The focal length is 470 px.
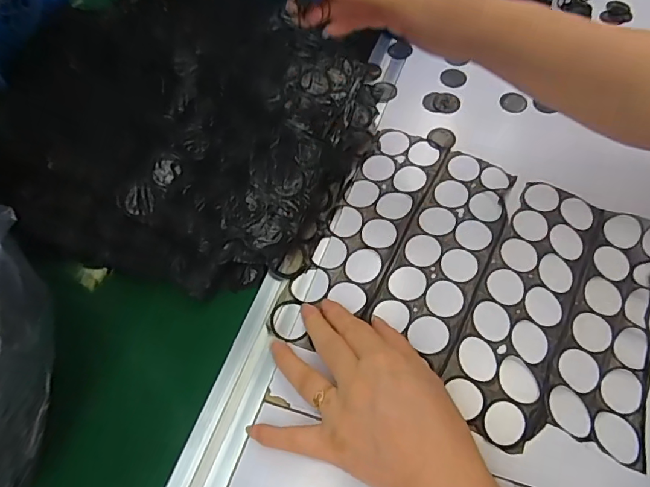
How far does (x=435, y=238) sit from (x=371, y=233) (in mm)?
56

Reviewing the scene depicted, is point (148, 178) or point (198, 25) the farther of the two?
point (198, 25)

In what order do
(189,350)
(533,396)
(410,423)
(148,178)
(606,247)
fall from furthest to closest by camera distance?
1. (189,350)
2. (148,178)
3. (606,247)
4. (533,396)
5. (410,423)

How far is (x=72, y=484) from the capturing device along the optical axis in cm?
41.8

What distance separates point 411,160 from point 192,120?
0.685 feet

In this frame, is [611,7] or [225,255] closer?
[225,255]

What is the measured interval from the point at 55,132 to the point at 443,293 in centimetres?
37.9

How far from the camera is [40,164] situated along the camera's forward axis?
451 millimetres

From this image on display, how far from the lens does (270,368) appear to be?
36.1 centimetres

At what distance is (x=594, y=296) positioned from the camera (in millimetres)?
354

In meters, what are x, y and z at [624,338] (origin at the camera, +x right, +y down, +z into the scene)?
(0.228, 0.072, 0.332)

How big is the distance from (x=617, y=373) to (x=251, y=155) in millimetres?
341

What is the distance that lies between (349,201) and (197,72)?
0.203 meters

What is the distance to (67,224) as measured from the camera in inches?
16.93

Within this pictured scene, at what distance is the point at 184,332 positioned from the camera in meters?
0.485

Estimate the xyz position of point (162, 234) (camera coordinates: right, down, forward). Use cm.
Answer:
(-13.1, -0.8, 41.0)

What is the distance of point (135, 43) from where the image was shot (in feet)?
1.667

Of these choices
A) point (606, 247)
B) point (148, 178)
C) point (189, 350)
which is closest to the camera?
point (606, 247)

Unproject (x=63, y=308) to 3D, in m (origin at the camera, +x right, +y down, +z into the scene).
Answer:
(-0.220, 0.055, 0.439)

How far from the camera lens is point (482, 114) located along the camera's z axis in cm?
46.3

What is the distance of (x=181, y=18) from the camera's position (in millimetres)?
531

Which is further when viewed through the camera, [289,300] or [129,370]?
[129,370]

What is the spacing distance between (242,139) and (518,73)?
242 millimetres
